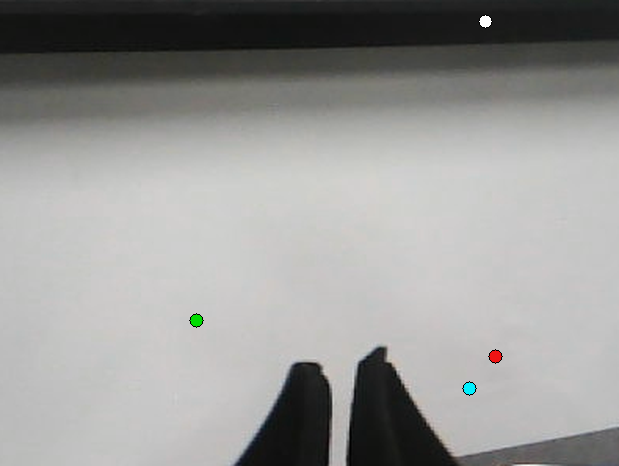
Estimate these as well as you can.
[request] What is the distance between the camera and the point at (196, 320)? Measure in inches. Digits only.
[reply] 17.7
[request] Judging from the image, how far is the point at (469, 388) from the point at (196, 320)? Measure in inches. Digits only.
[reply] 7.6
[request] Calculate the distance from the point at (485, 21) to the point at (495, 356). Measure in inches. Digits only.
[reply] 9.5
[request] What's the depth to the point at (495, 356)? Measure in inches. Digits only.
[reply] 20.3
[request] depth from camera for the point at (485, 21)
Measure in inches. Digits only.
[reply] 14.3
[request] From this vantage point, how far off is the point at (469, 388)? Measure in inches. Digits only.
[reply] 20.4
